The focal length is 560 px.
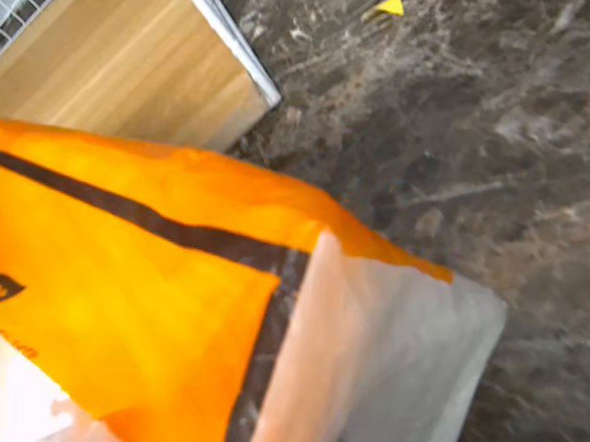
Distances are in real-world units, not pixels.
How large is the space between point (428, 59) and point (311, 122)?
45 mm

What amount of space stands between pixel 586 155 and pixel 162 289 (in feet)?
0.409

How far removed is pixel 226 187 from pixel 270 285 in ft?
0.080

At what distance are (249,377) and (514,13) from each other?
15.8cm

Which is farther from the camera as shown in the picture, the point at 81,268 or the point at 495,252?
the point at 495,252

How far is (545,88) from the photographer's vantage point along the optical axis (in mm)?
180

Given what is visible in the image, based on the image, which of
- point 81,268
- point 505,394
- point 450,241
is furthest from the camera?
point 450,241

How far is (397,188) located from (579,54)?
63 mm

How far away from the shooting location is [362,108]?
210mm

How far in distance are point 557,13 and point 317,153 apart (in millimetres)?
85

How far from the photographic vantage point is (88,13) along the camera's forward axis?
1.038 feet

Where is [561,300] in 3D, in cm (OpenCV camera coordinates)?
(6.8, 2.0, 15.0)

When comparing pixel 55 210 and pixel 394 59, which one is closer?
pixel 55 210

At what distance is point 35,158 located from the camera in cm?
13.6

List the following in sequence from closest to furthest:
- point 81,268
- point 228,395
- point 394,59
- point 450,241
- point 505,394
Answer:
point 228,395 < point 81,268 < point 505,394 < point 450,241 < point 394,59

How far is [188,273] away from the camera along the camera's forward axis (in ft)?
0.334

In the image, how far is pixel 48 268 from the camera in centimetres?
11.4

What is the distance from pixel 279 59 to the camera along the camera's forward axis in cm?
24.3

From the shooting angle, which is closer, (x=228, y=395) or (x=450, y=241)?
(x=228, y=395)

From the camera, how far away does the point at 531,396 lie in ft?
0.467

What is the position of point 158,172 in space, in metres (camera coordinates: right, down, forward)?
(-0.029, -0.009, 0.118)

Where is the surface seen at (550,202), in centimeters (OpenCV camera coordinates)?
(7.0, -0.4, 16.3)

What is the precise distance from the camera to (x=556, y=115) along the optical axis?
0.571ft
